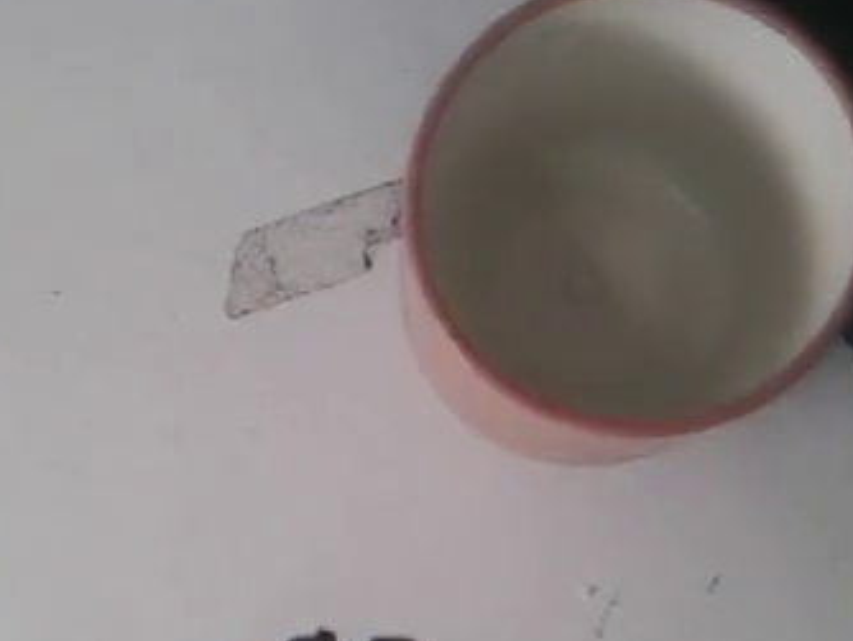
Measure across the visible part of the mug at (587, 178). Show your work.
True size ≈ 8.0 cm
Endpoints: (450, 70), (815, 358)
Apparent size = √((815 - 450)² + (358 - 70)²) = 465 px
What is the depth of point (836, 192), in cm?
22.1
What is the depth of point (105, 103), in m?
0.32
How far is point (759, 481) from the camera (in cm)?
29.8
